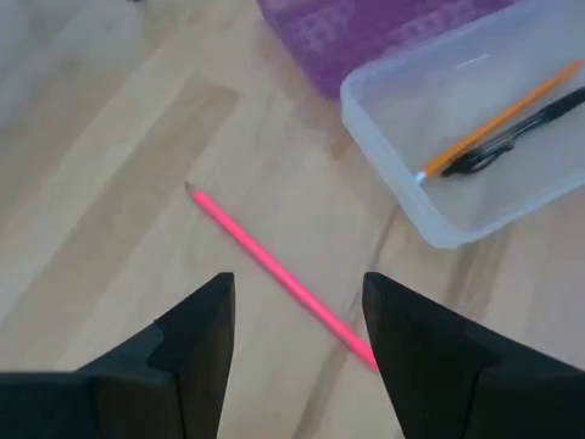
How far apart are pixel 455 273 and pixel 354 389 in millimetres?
94

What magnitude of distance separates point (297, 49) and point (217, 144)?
4.10 inches

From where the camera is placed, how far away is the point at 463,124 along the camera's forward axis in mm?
292

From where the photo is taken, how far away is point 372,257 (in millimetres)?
251

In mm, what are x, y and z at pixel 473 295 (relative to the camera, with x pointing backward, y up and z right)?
(-241, -45, 107)

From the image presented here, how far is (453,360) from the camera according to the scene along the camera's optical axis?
0.066 meters

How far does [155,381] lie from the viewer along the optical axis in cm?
5.2

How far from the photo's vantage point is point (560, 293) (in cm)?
24.3

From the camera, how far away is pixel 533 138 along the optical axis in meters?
0.288

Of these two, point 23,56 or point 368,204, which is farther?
point 23,56

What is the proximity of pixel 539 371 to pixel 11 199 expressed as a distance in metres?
0.315

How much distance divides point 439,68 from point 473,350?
0.278m

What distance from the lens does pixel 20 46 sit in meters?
0.334

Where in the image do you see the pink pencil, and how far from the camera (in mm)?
[280, 274], 243 mm

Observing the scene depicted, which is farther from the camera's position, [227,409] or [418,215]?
[418,215]

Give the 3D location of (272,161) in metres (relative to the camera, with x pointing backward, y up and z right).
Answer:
(-0.281, 0.041, -0.015)

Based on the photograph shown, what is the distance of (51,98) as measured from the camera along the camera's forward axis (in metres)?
0.307

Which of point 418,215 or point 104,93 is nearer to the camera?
point 418,215
